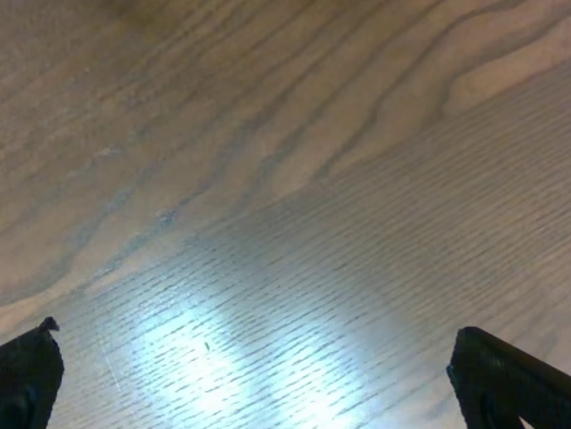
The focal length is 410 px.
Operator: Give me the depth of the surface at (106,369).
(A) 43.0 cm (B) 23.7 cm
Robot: B
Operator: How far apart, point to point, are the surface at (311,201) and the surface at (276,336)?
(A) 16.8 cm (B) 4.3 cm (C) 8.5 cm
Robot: C
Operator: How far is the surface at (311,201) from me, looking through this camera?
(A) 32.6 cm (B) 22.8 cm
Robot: B
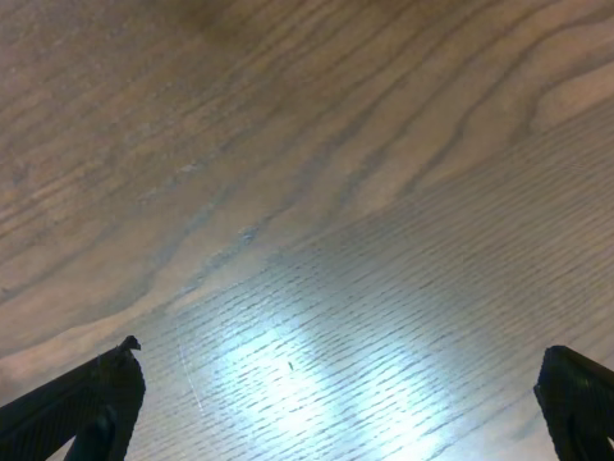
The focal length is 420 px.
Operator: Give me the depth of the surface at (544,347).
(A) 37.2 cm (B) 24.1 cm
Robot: B
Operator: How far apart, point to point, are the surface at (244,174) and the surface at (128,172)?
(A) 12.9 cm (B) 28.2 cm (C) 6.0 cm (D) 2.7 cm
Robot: C
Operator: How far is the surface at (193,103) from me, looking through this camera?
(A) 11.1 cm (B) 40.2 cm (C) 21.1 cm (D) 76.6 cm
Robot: C
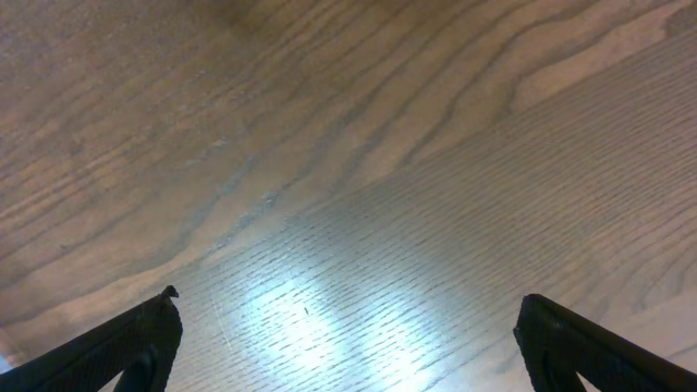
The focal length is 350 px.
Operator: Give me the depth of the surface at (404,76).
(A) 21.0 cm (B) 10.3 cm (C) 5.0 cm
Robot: A
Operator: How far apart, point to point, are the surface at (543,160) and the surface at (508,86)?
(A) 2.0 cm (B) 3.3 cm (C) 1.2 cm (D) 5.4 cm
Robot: D
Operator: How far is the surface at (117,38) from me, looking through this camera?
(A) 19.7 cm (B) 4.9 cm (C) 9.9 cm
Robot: A
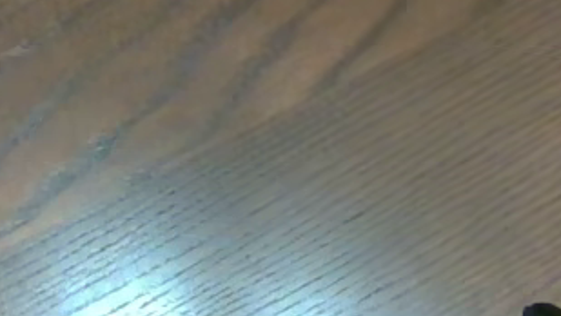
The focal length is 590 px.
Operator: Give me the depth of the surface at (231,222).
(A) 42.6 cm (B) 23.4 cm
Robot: B
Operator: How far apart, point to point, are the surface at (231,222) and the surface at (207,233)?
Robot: 1.0 cm
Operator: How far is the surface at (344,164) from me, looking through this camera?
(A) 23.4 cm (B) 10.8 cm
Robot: A
